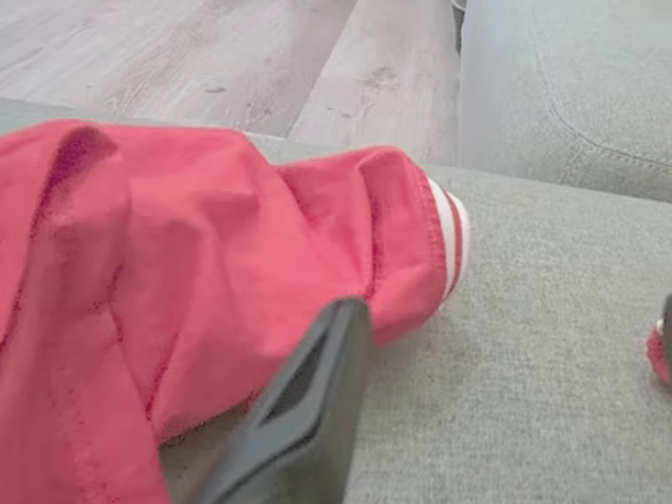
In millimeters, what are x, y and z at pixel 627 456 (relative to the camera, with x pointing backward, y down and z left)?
(-196, 58, -81)

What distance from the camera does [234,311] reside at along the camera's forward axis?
0.18 meters

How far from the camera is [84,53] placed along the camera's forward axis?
1.42 metres

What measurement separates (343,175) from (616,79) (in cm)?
46.2

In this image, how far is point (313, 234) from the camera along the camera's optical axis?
0.704ft

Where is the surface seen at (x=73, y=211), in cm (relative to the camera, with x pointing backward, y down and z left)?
(-16.1, -0.8, 5.0)

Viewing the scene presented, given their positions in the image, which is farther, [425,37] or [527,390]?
[425,37]

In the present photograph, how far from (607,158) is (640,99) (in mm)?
83

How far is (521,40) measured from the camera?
2.550ft

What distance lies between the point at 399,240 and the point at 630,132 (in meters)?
0.40

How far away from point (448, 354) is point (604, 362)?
5.3 cm

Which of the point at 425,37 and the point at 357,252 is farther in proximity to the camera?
the point at 425,37

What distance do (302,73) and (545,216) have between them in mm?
1224

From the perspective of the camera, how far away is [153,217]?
17.6cm

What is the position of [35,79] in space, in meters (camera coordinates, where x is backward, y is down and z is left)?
(-1.305, -0.272, 0.461)

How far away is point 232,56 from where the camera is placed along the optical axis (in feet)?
4.98

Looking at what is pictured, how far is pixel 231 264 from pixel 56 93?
1177 millimetres

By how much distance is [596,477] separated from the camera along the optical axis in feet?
0.62

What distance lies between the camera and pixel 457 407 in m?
0.21

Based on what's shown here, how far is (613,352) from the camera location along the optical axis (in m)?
0.23
